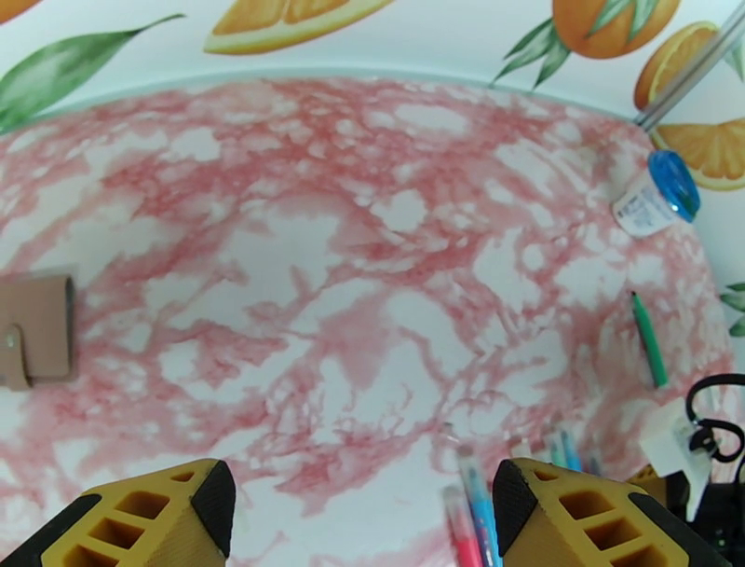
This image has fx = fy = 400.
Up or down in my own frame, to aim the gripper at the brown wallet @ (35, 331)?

down

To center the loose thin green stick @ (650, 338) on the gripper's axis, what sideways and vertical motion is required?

326 mm right and 128 mm down

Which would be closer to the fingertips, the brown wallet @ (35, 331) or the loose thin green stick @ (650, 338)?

the brown wallet

